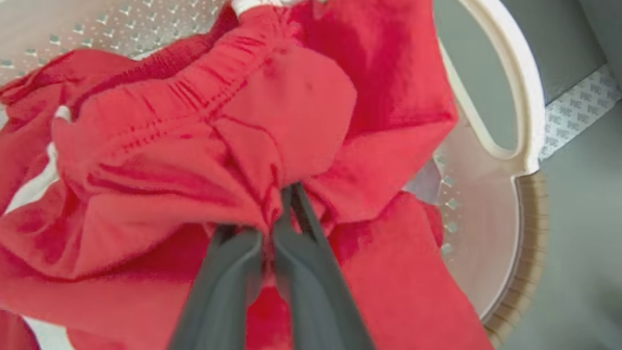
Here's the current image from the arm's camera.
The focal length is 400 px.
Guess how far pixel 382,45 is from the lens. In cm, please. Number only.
13.7

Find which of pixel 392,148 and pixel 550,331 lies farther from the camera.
pixel 550,331

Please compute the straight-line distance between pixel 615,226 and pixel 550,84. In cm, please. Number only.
15.4

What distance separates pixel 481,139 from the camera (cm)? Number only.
20.2

